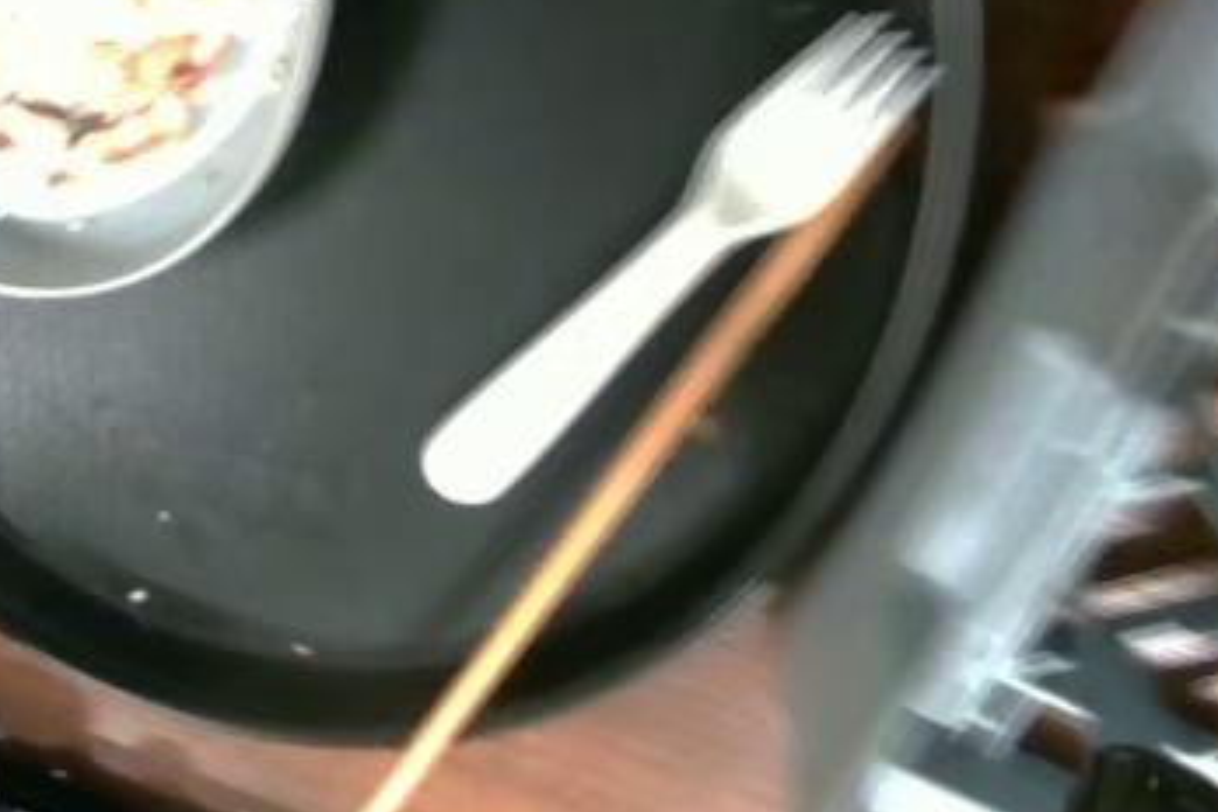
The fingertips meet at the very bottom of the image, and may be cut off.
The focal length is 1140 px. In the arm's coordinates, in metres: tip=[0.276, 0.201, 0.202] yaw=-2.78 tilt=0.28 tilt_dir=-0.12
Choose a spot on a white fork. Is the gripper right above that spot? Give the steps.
White fork: at (670, 281)
Where the gripper would land: (734, 303)
Offset right in the picture ≈ -0.016 m
Offset up in the picture ≈ 0.004 m
Picture right, in the arm's axes = (cos(yaw), sin(yaw)) = (cos(-2.78), sin(-2.78)) = (-0.935, -0.354)
Picture up, in the arm's axes = (-sin(yaw), cos(yaw)) = (0.354, -0.935)
Move = offset right * picture right + offset up * picture up = -0.016 * (-0.935, -0.354) + 0.004 * (0.354, -0.935) = (0.016, 0.002) m
Target = tip + move = (0.276, 0.201) + (0.016, 0.002) = (0.292, 0.203) m
Length of the move = sqrt(0.016^2 + 0.002^2) = 0.016 m
Lined up (within 0.02 m)? 0.016 < 0.02, so yes
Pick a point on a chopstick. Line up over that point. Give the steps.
Chopstick: at (628, 470)
Where the gripper would land: (734, 303)
Offset right in the picture ≈ -0.024 m
Offset up in the picture ≈ -0.043 m
Picture right, in the arm's axes = (cos(yaw), sin(yaw)) = (cos(-2.78), sin(-2.78)) = (-0.935, -0.354)
Picture up, in the arm's axes = (-sin(yaw), cos(yaw)) = (0.354, -0.935)
Move = offset right * picture right + offset up * picture up = -0.024 * (-0.935, -0.354) + (-0.043) * (0.354, -0.935) = (0.007, 0.049) m
Target = tip + move = (0.276, 0.201) + (0.007, 0.049) = (0.283, 0.250) m
Length of the move = sqrt(0.007^2 + 0.049^2) = 0.049 m
Lined up to begin with (within 0.02 m)? 0.049 >= 0.02, so no
